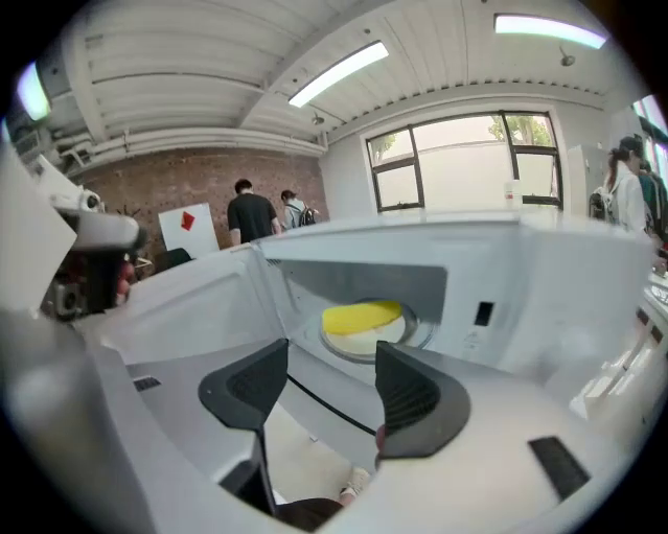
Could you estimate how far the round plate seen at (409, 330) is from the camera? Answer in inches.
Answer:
10.8 in
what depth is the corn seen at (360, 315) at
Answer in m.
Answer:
0.291 m
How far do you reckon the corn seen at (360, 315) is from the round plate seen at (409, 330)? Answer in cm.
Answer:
10.1 cm
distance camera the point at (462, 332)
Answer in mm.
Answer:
109 mm
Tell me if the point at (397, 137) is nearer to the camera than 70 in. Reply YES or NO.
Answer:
NO
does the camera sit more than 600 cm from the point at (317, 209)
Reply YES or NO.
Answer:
NO
